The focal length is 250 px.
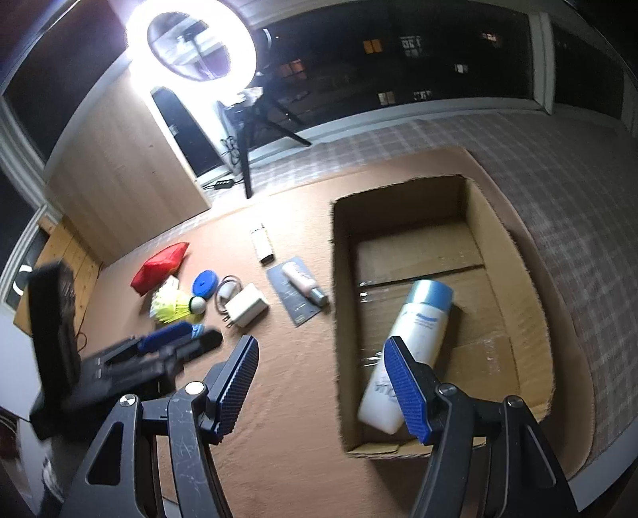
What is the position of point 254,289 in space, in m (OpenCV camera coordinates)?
(-0.083, 0.016, 0.305)

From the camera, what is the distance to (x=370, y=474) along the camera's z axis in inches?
6.69

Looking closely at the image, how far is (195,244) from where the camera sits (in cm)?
45.5

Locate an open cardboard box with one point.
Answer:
(503, 247)

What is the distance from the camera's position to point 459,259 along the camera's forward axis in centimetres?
24.4

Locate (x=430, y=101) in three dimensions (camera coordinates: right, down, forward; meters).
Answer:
(0.269, -0.425, 0.441)

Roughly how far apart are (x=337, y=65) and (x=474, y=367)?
1.951 feet

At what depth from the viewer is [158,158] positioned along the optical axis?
1.349ft

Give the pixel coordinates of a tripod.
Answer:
[191, 44]

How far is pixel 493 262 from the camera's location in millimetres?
212

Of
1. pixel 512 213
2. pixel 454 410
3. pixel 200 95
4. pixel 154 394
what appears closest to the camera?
pixel 454 410

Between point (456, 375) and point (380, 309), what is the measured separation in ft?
0.347

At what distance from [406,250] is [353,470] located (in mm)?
246

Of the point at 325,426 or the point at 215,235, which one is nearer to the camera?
the point at 325,426

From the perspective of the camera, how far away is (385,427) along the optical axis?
0.536ft

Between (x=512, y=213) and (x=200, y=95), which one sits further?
(x=200, y=95)

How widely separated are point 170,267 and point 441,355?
0.437 meters

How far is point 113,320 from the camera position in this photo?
45.5cm

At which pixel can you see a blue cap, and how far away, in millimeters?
(430,294), 211 millimeters

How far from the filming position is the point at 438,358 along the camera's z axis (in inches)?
8.00
